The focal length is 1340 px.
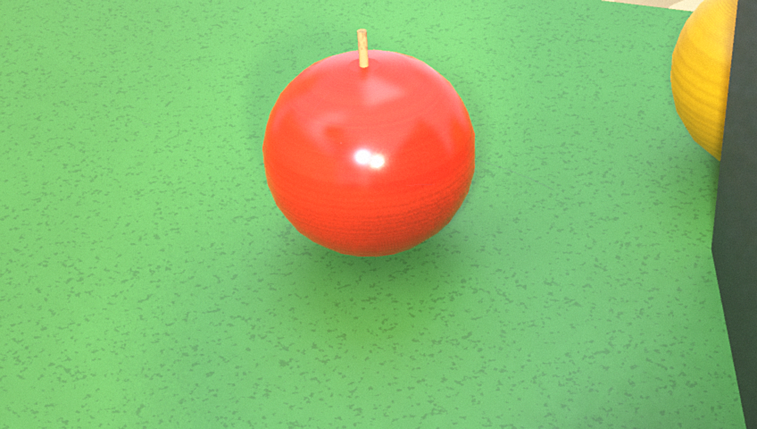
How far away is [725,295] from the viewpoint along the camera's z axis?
35.1 cm

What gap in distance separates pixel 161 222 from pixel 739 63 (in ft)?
0.573

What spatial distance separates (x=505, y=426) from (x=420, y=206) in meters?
0.066

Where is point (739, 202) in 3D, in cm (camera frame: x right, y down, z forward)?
(8.9, -0.3, 33.0)

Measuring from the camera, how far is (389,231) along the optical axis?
358 millimetres

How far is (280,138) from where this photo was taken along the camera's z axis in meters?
0.360

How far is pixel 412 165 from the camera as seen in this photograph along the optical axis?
35.0cm

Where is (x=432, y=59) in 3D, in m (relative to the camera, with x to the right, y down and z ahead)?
(0.019, -0.056, 0.483)

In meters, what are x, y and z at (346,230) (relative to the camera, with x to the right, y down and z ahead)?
(-0.008, 0.004, 0.358)

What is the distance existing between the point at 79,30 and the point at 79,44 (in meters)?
0.012

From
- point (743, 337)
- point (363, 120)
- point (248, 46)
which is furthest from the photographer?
point (248, 46)

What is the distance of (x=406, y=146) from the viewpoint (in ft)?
1.147

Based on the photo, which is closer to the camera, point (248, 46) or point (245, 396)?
point (245, 396)

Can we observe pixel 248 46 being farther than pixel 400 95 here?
Yes

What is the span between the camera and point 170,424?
0.328m

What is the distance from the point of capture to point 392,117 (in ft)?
1.148

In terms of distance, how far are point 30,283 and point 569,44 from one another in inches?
8.47

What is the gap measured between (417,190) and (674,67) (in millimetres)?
98

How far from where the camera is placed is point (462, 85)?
0.465 m

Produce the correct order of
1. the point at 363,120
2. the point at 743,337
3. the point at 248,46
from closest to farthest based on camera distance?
the point at 743,337
the point at 363,120
the point at 248,46

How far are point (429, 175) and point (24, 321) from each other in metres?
0.117

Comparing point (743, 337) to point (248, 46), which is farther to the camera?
point (248, 46)

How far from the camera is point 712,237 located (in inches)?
14.75
